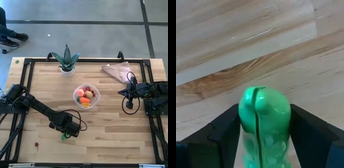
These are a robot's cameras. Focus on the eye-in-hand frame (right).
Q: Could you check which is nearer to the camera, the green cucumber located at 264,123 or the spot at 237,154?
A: green cucumber located at 264,123
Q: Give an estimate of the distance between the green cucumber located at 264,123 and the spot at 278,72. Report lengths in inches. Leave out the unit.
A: 1.3
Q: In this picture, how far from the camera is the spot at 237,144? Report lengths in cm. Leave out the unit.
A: 9.2
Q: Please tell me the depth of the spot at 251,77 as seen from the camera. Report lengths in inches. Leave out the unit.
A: 3.8
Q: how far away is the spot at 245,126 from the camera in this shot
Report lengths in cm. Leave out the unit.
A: 8.6
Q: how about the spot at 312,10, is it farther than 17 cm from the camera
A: No
